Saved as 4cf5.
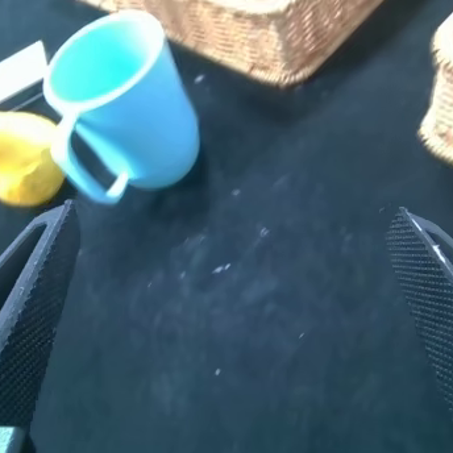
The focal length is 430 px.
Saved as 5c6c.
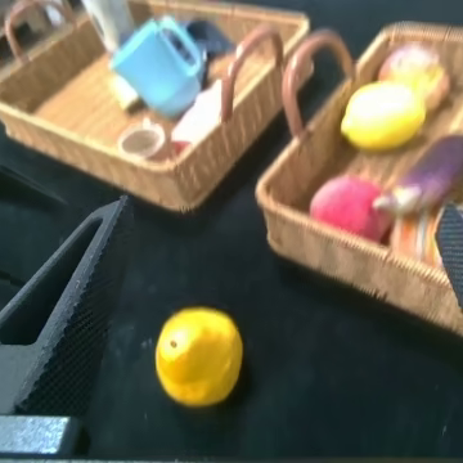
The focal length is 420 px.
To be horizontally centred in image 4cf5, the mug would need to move right.
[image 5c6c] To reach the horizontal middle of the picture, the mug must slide right.
